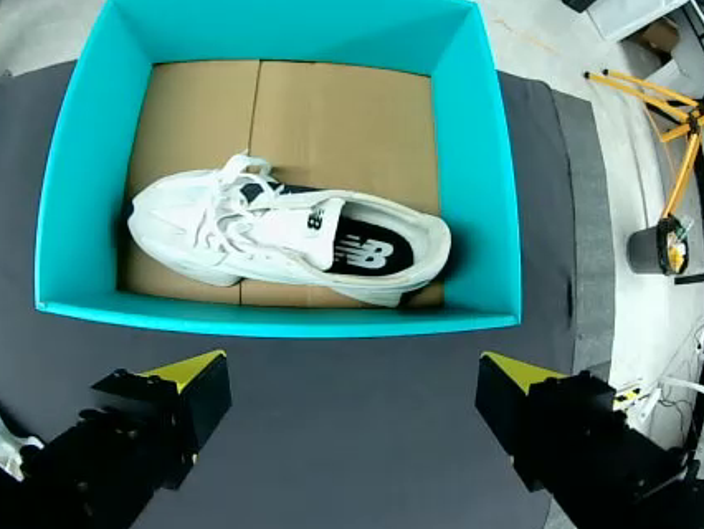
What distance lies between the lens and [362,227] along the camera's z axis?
1.029ft

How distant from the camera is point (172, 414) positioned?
0.232 ft

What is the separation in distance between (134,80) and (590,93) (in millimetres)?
1994

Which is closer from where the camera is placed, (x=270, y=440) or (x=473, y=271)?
(x=473, y=271)

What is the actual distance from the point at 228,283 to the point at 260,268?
8.3 cm

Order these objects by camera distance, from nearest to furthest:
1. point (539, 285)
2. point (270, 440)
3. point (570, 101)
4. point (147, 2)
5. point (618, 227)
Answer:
point (147, 2) → point (270, 440) → point (539, 285) → point (570, 101) → point (618, 227)

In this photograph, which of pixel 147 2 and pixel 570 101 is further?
pixel 570 101

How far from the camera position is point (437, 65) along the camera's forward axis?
1.161 feet

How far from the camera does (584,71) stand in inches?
54.34

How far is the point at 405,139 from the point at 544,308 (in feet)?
0.892

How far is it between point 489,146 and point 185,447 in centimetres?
28.5

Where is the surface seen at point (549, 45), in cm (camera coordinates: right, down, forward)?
(106.3, -114.0, 135.8)

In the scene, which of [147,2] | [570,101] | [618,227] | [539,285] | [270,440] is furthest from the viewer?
[618,227]

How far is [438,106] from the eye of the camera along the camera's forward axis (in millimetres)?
362

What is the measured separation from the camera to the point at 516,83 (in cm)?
40.9

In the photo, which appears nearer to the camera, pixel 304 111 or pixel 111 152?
pixel 111 152

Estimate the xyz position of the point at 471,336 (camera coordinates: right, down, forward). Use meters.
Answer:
(0.135, 0.084, 0.374)

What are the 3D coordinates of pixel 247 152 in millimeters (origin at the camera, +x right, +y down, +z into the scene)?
(-104, -109, 320)

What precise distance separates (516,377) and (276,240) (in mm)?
194

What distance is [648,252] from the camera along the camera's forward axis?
3.865ft

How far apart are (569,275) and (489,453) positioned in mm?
255

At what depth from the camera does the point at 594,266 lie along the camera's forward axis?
410 millimetres

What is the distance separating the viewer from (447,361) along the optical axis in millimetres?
368
